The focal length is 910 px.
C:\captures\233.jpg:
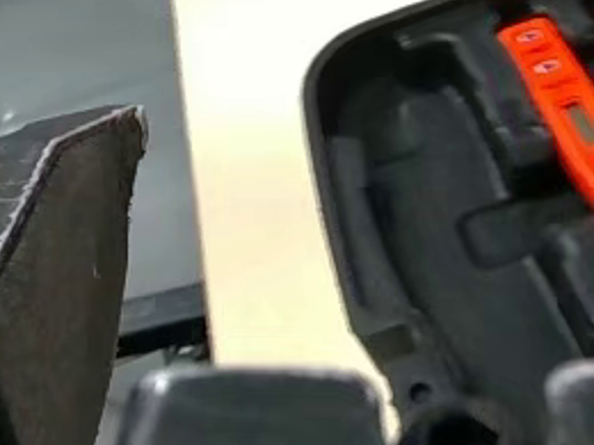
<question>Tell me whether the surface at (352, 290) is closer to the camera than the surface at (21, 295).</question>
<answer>No</answer>
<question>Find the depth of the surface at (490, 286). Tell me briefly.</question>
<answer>Approximately 24.0 centimeters.</answer>
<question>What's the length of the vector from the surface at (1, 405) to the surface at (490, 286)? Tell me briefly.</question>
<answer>Close to 18.9 centimeters.</answer>
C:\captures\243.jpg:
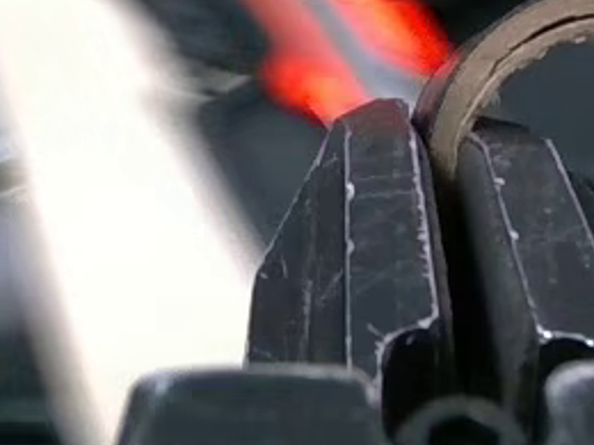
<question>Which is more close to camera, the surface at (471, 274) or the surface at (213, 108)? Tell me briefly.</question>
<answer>Pretty sure it's the surface at (471, 274).</answer>
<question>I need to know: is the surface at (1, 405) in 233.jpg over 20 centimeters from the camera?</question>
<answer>No</answer>
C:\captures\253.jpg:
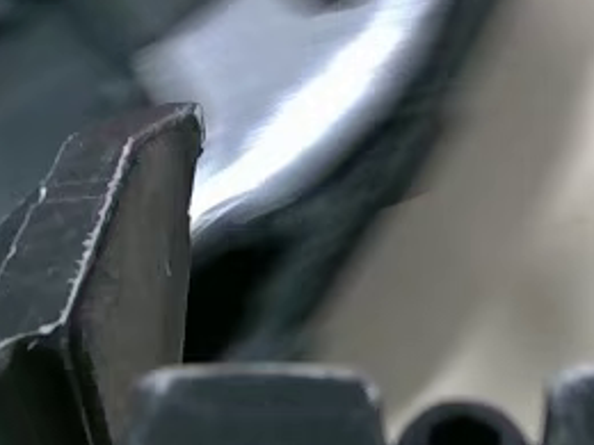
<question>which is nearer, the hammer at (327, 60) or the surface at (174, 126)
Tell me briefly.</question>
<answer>The surface at (174, 126) is nearer the lens.</answer>
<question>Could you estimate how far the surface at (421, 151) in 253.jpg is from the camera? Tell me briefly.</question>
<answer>Around 13.6 centimeters.</answer>
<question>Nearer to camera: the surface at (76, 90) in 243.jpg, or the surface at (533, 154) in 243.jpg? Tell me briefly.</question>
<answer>The surface at (533, 154) in 243.jpg is closest.</answer>
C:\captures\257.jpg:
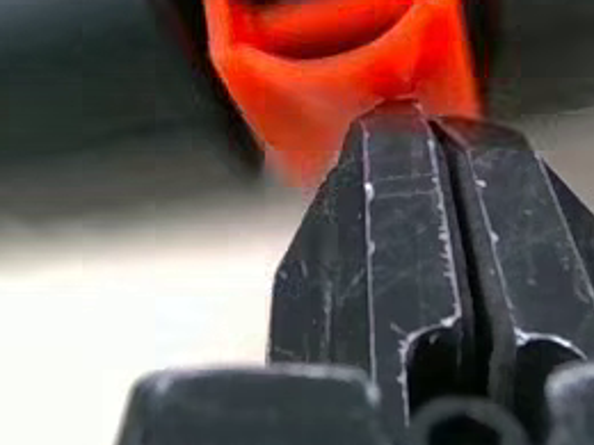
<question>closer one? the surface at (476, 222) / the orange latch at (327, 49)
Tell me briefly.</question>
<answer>The surface at (476, 222).</answer>
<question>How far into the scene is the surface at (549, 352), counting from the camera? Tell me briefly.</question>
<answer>Estimated at 6.2 centimeters.</answer>
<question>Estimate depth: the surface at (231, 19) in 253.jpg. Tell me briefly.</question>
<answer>About 14.6 centimeters from the camera.</answer>
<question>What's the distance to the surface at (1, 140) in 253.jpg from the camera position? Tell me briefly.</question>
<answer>Estimated at 16.0 centimeters.</answer>
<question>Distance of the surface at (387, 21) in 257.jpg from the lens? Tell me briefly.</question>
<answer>9.6 centimeters from the camera.</answer>
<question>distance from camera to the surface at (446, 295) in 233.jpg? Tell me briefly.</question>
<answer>24.1 centimeters from the camera.</answer>
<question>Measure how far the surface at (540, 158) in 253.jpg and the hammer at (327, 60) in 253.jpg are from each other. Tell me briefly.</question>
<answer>Roughly 3.8 centimeters in a straight line.</answer>
